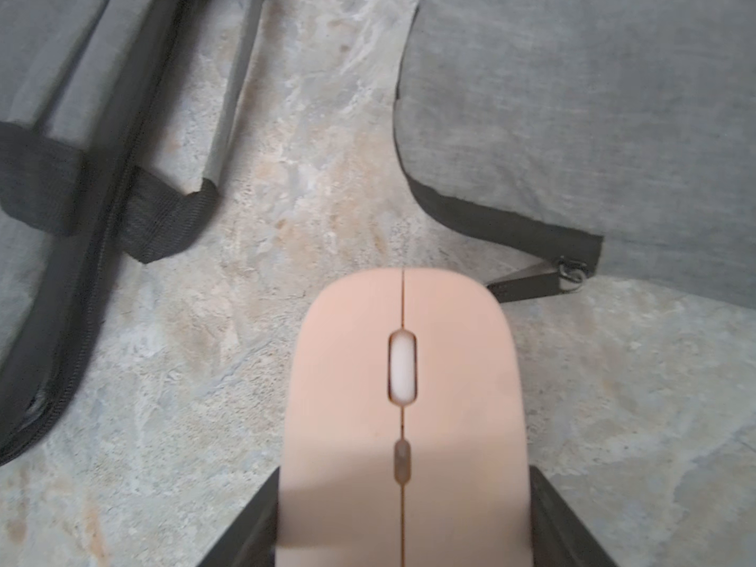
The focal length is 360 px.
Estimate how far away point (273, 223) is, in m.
0.167
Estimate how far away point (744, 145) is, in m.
0.104
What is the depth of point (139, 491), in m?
0.149
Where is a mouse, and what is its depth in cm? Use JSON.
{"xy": [403, 478], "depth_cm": 7.2}
